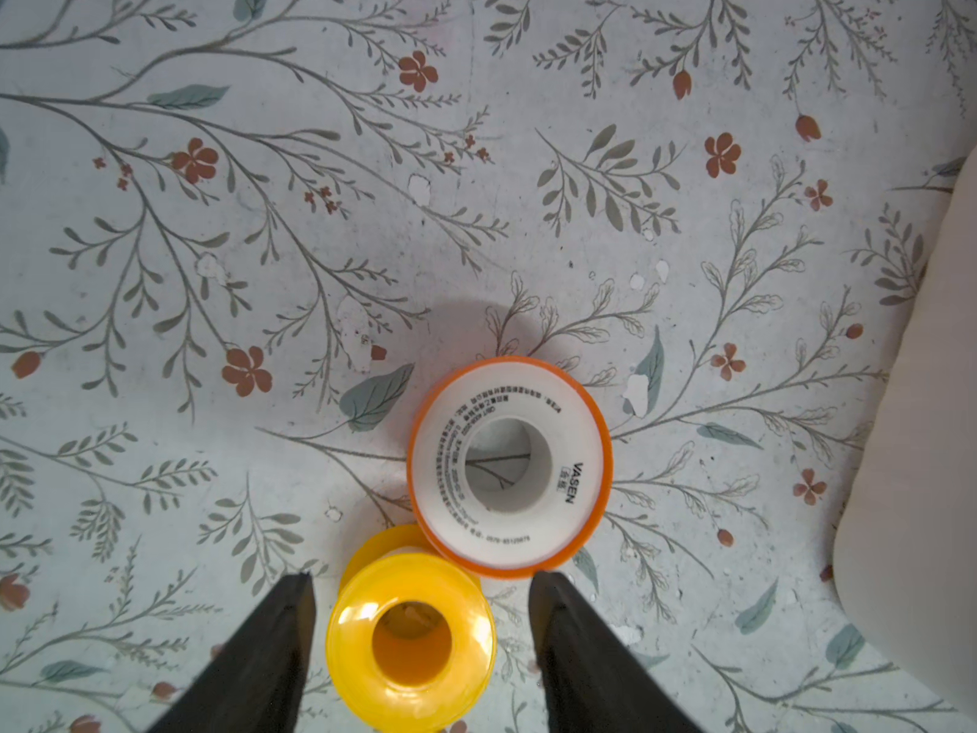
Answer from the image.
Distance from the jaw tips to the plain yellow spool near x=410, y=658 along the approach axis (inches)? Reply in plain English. About 1.0 inches, forward only.
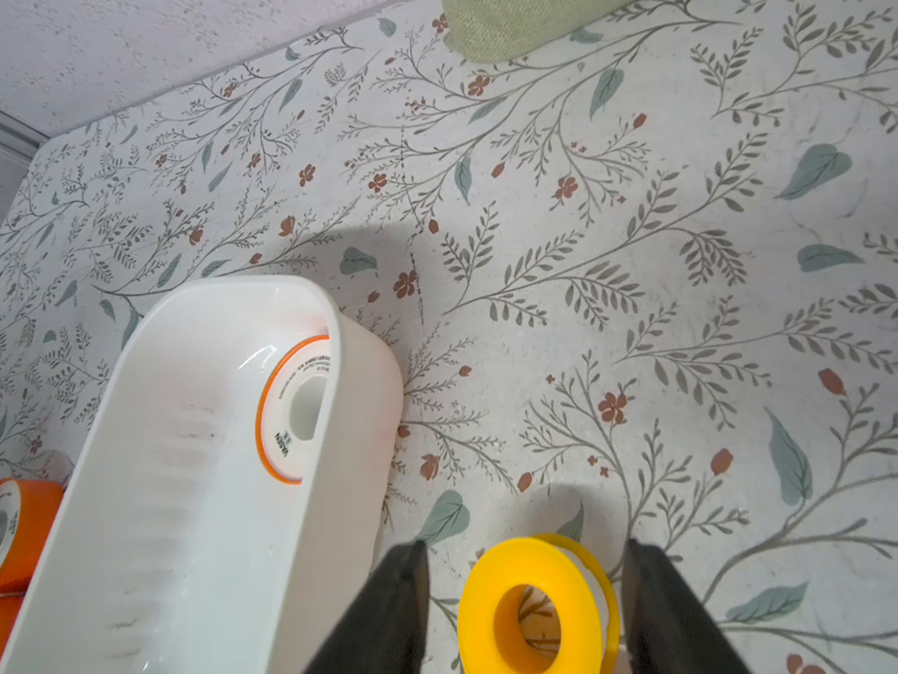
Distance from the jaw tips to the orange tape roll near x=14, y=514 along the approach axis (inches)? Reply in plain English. About 7.0 inches, forward only.
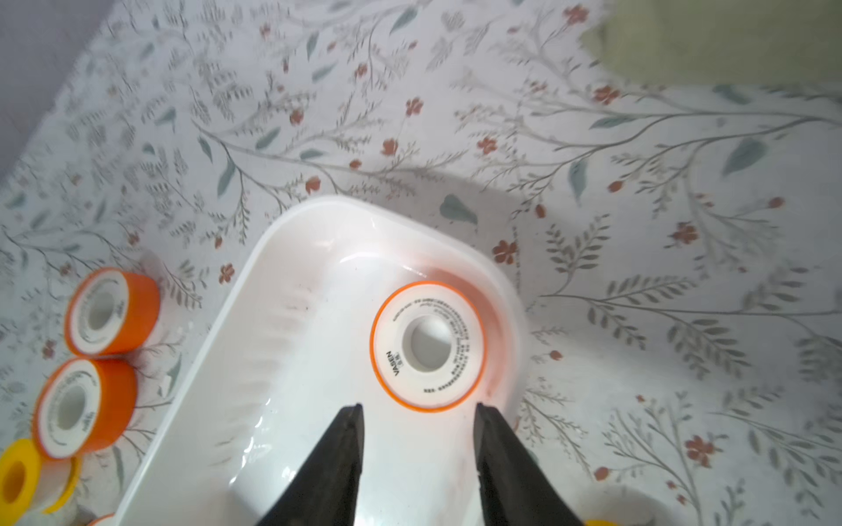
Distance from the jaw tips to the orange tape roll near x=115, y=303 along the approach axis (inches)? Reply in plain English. About 5.9 inches, forward only.
